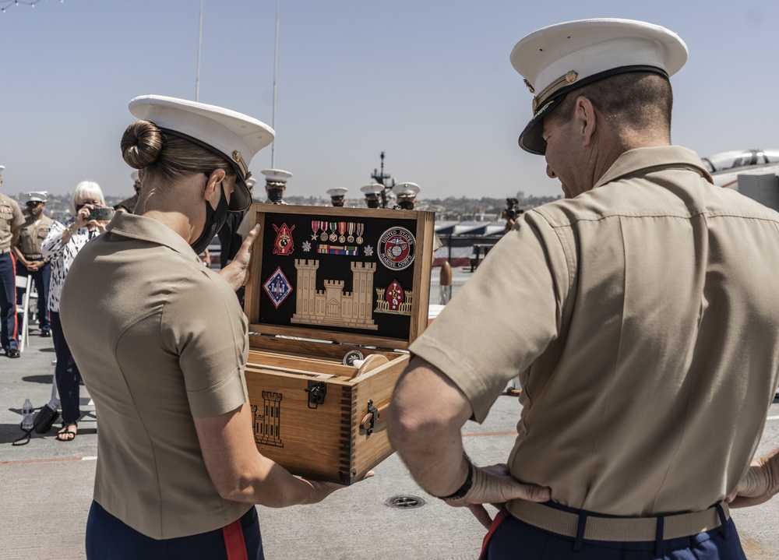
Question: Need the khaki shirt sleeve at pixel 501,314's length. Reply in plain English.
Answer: Somewhere around 0.29 m.

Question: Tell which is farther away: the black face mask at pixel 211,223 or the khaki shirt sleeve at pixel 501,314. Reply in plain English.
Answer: I'd go with the black face mask.

